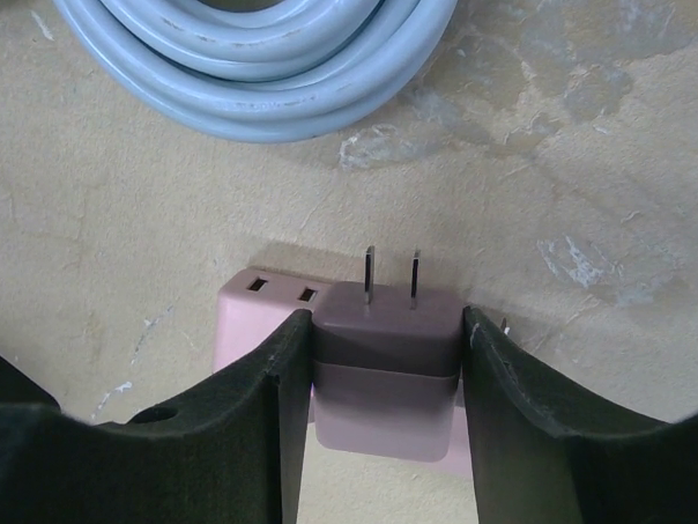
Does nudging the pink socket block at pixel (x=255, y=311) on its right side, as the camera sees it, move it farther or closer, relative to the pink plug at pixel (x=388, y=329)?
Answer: Farther
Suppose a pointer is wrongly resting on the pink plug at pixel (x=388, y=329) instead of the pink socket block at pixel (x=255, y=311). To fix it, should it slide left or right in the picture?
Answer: Left
